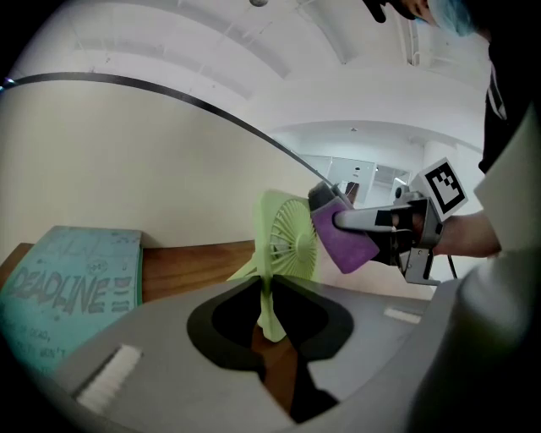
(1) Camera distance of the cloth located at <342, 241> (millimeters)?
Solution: 162 millimeters.
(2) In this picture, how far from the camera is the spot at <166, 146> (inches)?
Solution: 5.8 inches.
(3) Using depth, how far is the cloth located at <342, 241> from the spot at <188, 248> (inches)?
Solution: 10.3 inches.
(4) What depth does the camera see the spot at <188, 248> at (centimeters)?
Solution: 21.4 centimeters.
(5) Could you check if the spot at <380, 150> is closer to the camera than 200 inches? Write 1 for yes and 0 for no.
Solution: 1
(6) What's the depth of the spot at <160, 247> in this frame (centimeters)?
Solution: 18.0 centimeters.
